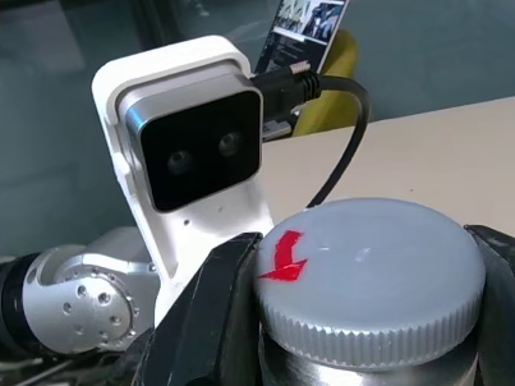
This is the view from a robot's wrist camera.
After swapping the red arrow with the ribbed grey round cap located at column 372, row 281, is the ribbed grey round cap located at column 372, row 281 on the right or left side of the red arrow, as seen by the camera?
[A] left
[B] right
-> A
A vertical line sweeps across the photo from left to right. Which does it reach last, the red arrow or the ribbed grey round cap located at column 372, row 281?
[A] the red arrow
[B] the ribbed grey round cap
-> B
